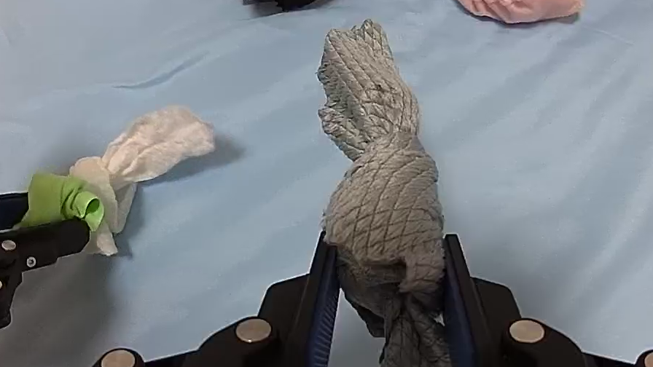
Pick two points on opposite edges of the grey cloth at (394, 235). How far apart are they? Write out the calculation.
Actual size ≈ 3.0 cm
Opposite edges: (330, 244), (444, 229)
Apparent size = √((444 − 330)² + (244 − 229)²) = 115 px
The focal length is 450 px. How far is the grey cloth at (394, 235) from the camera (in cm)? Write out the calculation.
Depth = focal length × actual size ÷ apparent size = 450 × 3.0 ÷ 115 = 11.7 cm
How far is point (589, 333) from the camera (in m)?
0.177
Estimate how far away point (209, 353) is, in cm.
6.9
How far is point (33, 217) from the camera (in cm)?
16.1
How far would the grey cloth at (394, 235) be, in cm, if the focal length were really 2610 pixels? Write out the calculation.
Depth = focal length × actual size ÷ apparent size = 2610 × 3.0 ÷ 115 = 68.1 cm
